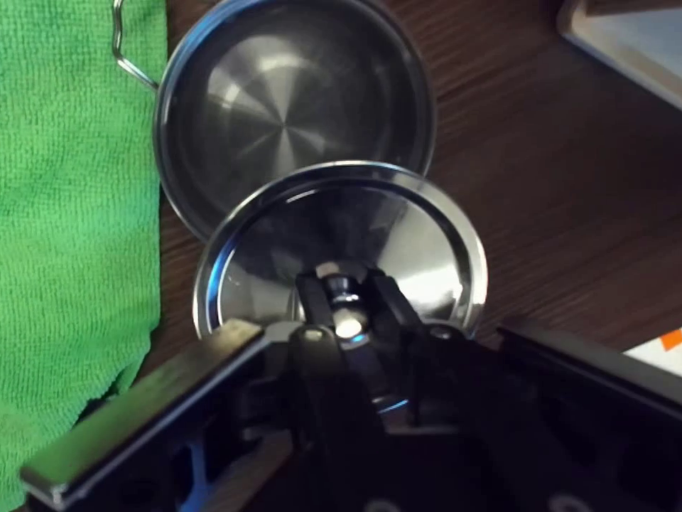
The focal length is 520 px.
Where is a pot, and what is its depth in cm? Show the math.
Pixel: (291, 89)
Endpoints: (154, 121), (412, 44)
Apparent size = √((412 - 154)² + (121 - 44)²) = 269 px
Real size ≈ 9.7 cm
Distance from the camera = focal length · real size / apparent size = 520 · 9.7 / 269 = 18.8 cm
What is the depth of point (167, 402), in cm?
9.8
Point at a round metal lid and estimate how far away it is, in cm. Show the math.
Pixel: (361, 212)
Endpoints: (205, 248), (481, 246)
Apparent size = √((481 - 205)² + (248 - 246)²) = 276 px
Real size ≈ 9.2 cm
Distance from the camera = focal length · real size / apparent size = 520 · 9.2 / 276 = 17.3 cm
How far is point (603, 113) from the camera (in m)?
0.219
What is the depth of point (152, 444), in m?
0.091
